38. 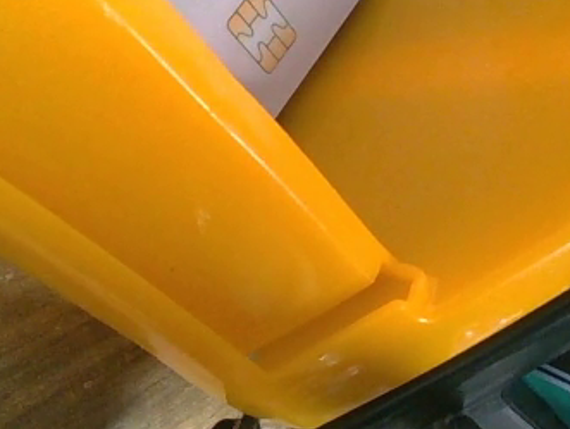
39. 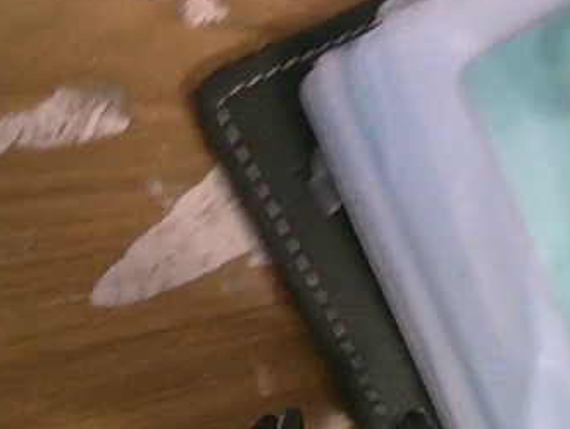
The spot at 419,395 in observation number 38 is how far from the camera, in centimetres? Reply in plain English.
From the look of it, the spot at 419,395 in observation number 38 is 8.5 centimetres from the camera.
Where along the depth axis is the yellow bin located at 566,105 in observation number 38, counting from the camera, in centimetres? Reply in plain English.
Measured from the camera, the yellow bin located at 566,105 in observation number 38 is 8.2 centimetres away.
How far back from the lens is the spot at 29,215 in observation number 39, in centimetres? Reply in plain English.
The camera is separated from the spot at 29,215 in observation number 39 by 9.1 centimetres.
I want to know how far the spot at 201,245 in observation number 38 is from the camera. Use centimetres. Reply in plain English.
The estimated depth of the spot at 201,245 in observation number 38 from the camera is 6.7 centimetres.
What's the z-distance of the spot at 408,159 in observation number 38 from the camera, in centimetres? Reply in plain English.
The camera is separated from the spot at 408,159 in observation number 38 by 9.2 centimetres.
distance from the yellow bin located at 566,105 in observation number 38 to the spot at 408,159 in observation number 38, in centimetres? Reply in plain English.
In the real scene, the yellow bin located at 566,105 in observation number 38 and the spot at 408,159 in observation number 38 are separated by 2.1 centimetres, point to point.
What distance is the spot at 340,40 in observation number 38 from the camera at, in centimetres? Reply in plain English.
The spot at 340,40 in observation number 38 lies at roughly 11.5 centimetres from the camera.
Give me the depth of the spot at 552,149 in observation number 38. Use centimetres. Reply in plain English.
The z-distance from the camera to the spot at 552,149 in observation number 38 is 8.0 centimetres.
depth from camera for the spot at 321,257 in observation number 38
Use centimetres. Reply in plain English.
Along the camera's viewing axis, the spot at 321,257 in observation number 38 is 7.2 centimetres out.
